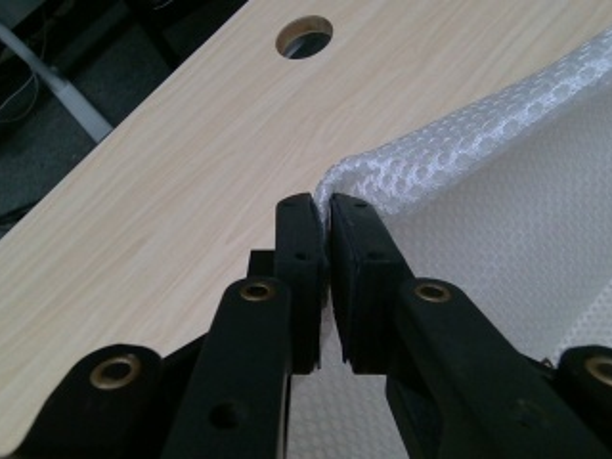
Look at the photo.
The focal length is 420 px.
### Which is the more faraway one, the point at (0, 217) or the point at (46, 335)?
point at (0, 217)

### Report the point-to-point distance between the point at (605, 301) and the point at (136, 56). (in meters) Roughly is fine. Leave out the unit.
1.55

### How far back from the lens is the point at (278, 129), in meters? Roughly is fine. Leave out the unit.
0.31

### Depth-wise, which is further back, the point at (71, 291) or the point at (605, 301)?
point at (71, 291)

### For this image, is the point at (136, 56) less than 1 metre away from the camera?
no

